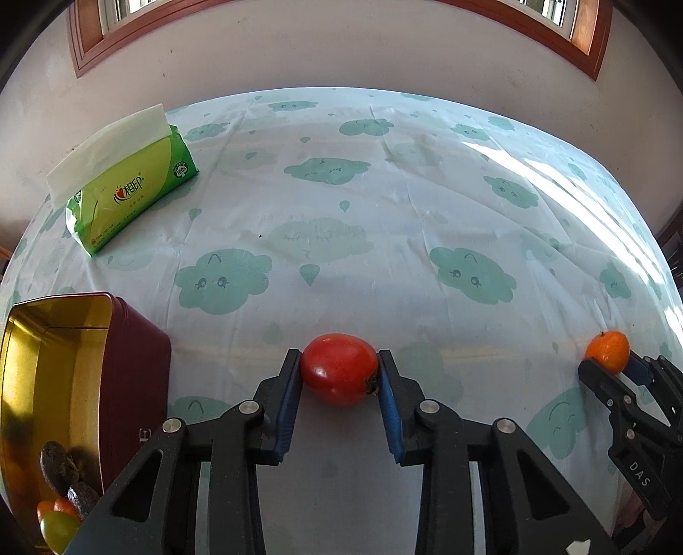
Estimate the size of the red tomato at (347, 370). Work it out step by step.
True span ≈ 3.2 cm
Endpoints: (300, 365), (376, 373)
Apparent span = √((376 − 300)² + (373 − 365)²) = 76 px
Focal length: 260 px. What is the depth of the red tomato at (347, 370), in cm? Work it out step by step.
Depth = focal length × true span / apparent span = 260 × 3.2 / 76 = 10.9 cm
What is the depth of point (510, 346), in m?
0.133
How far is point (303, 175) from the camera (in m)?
0.203
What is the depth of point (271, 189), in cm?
19.4
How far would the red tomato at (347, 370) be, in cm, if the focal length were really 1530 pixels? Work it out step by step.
Depth = focal length × true span / apparent span = 1530 × 3.2 / 76 = 64.4 cm
